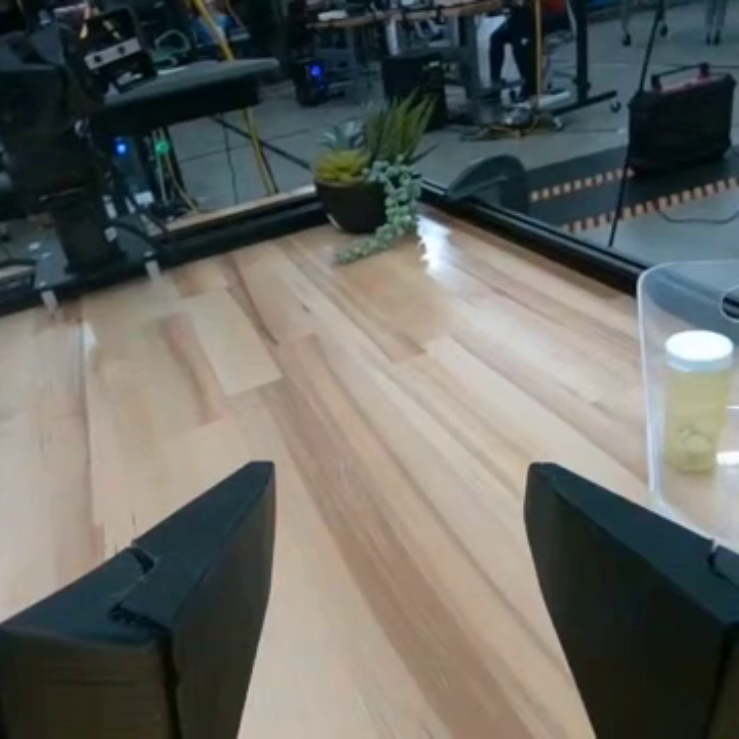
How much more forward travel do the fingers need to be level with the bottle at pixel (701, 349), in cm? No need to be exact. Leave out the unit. 18
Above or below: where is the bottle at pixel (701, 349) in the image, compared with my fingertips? above
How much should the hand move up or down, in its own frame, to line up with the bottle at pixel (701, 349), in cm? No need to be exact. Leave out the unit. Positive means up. -4
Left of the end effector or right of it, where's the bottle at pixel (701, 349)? right
